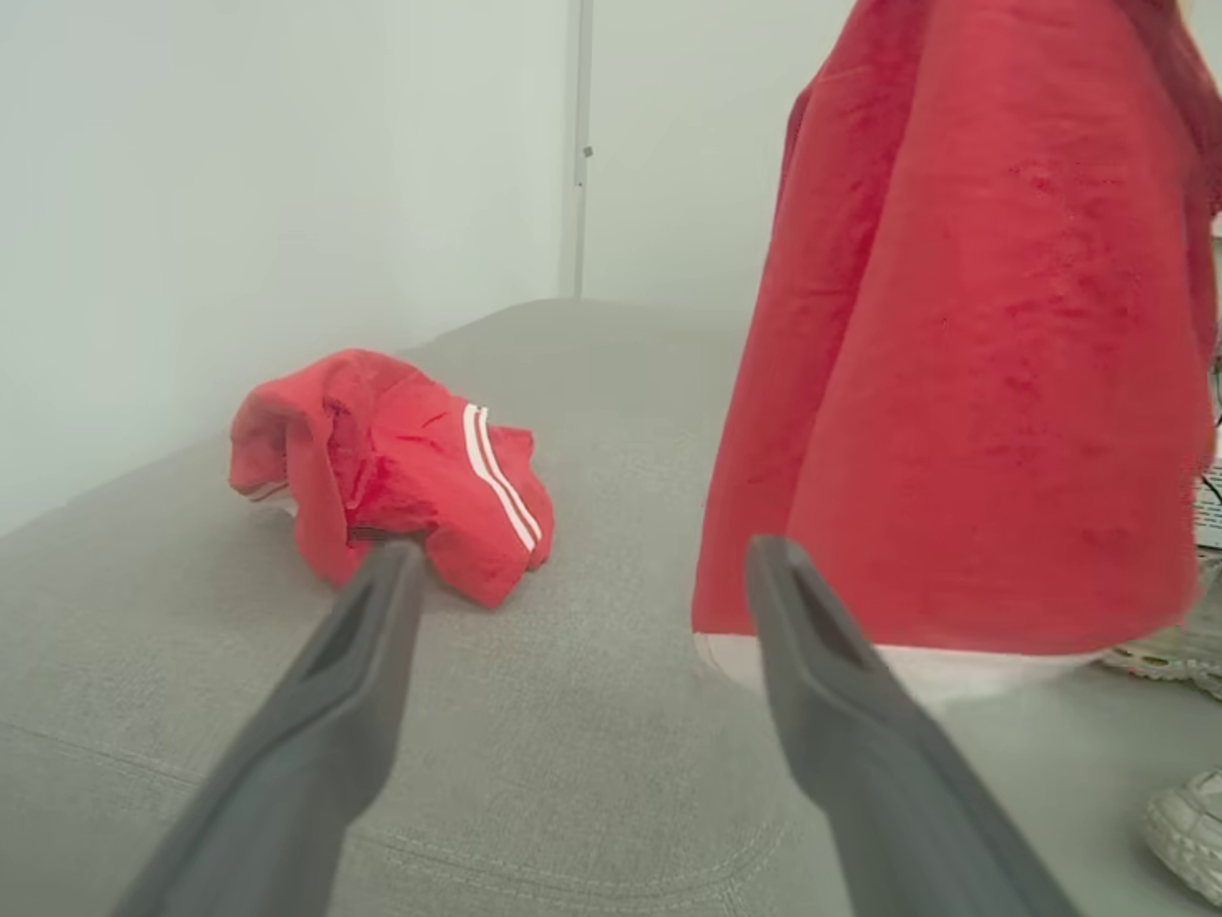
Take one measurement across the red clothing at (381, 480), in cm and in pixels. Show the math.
True size ≈ 15.9 cm
Edges: (246, 403), (534, 567)
Apparent size = √((534 - 246)² + (567 - 403)²) = 331 px
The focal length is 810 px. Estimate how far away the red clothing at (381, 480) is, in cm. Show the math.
Distance = focal length × true size / apparent size = 810 × 15.9 / 331 = 38.9 cm
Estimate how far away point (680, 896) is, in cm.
31.1
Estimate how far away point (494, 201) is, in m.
1.380
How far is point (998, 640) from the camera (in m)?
0.197
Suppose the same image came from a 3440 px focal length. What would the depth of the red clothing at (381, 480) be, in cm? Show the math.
Distance = focal length × true size / apparent size = 3440 × 15.9 / 331 = 165.2 cm
